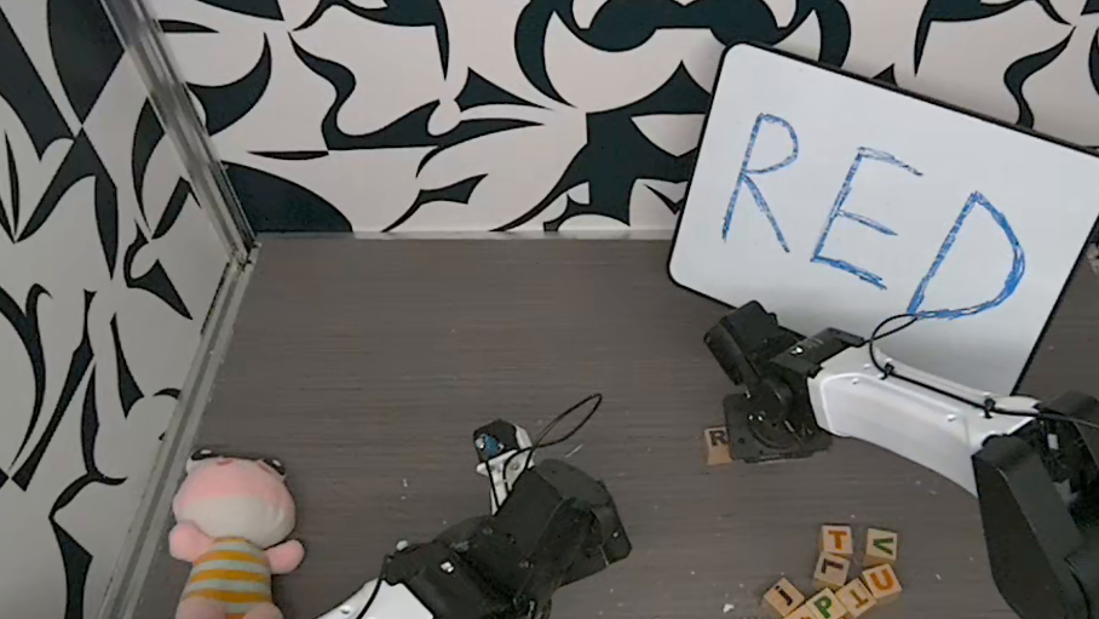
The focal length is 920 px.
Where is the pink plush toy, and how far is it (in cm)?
(236, 515), 89.3 cm
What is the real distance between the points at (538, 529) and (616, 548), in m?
0.160
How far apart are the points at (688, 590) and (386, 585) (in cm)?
41.7
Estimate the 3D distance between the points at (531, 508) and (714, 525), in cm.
38.1
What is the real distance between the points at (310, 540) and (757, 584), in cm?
46.3
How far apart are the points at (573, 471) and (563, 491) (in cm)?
4.7
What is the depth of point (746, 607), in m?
0.911
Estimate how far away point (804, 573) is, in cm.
93.2
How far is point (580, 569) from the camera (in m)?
0.757
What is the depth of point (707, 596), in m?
0.923
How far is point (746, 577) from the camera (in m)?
0.930
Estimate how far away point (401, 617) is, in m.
0.561
